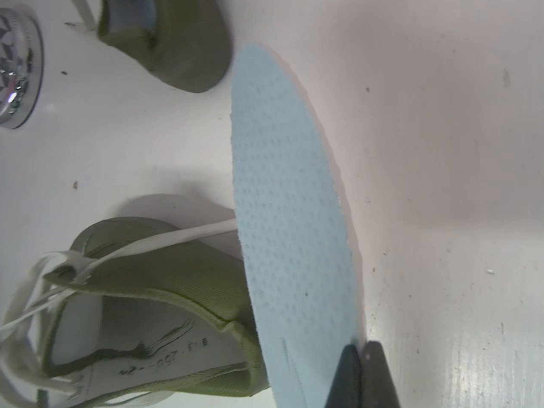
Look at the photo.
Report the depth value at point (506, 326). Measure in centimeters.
14.5 centimeters
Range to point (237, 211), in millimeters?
156 millimeters
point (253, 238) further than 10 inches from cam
no
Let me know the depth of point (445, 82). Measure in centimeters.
16.0 centimeters
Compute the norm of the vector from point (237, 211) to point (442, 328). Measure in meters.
0.141 meters
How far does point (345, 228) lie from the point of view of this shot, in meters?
0.084 meters
